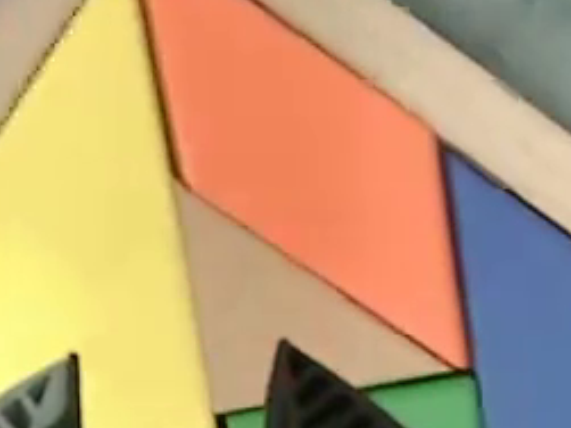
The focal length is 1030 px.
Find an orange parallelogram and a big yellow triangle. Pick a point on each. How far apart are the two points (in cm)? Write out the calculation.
Orange parallelogram: at (308, 137), depth ≈ 13.7 cm
Big yellow triangle: at (23, 262), depth ≈ 14.1 cm
Difference across the image ≈ 4.2 cm
Depth difference = 14.1 - 13.7 = 0.4 cm
Straight-line distance = sqrt(difference across the image^2 + depth difference^2) = sqrt(4.2^2 + 0.4^2) = 4.2 cm
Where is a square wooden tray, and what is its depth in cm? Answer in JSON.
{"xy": [465, 108], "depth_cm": 13.6}
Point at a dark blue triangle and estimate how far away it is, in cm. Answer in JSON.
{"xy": [553, 340], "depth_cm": 14.4}
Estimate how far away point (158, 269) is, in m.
0.141
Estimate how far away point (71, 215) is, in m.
0.139
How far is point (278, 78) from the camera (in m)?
0.135
